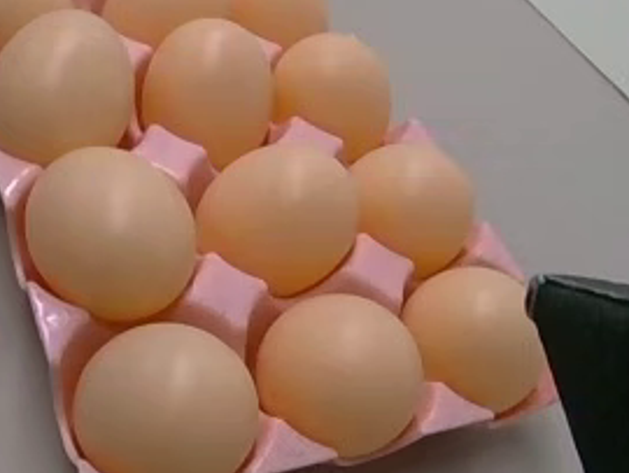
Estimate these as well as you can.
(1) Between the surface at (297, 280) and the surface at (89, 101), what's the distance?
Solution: 2.9 inches
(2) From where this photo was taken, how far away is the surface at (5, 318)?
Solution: 9.5 inches
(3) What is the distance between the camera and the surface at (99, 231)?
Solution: 8.4 inches
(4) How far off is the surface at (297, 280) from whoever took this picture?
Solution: 9.7 inches
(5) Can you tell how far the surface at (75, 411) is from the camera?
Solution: 7.9 inches
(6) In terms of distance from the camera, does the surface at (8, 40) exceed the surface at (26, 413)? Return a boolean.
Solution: true
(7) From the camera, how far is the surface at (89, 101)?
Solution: 9.6 inches
